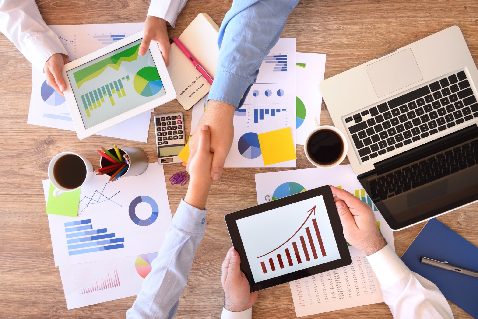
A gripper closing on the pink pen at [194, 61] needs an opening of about 1.2 cm.
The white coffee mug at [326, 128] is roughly 8.9 cm across.
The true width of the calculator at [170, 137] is 6.9 cm.
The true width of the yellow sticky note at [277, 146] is 7.8 cm.
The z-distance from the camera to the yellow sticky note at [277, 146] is 76.1 cm.
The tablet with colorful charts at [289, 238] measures 23.0 cm across.
